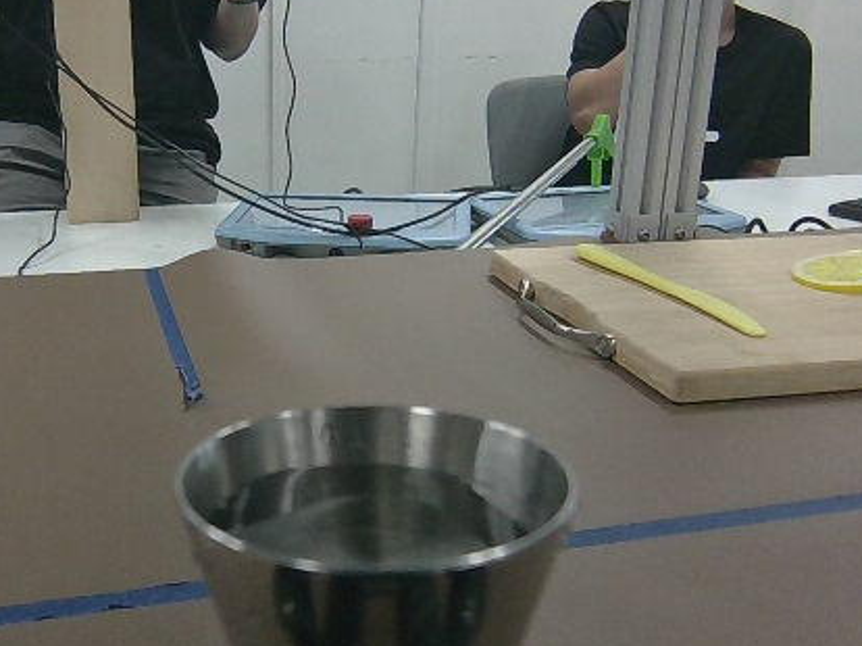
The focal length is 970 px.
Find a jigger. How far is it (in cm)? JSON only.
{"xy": [377, 544], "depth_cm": 11.1}
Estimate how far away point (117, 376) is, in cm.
51.3
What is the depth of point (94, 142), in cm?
125.2
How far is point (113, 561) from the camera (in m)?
0.347
